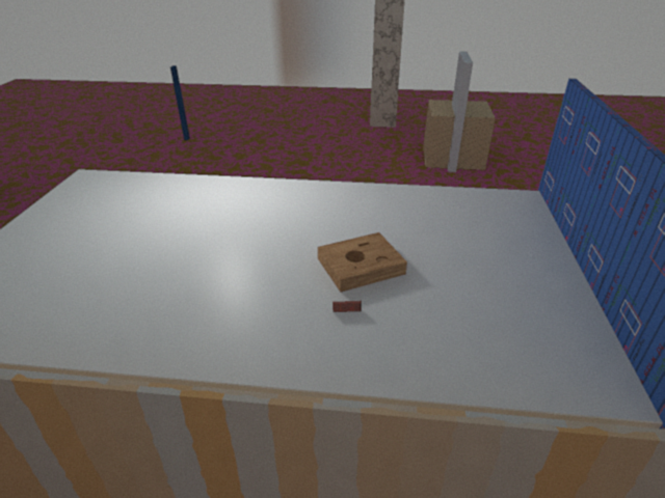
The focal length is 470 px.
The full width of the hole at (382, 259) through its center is 3.1 cm.
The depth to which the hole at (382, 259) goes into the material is 0.6 cm.
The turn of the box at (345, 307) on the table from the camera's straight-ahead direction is 88 degrees.
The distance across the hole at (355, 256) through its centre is 5.0 cm.
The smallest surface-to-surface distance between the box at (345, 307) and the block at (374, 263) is 6.1 cm.
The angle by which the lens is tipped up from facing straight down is 55 degrees.
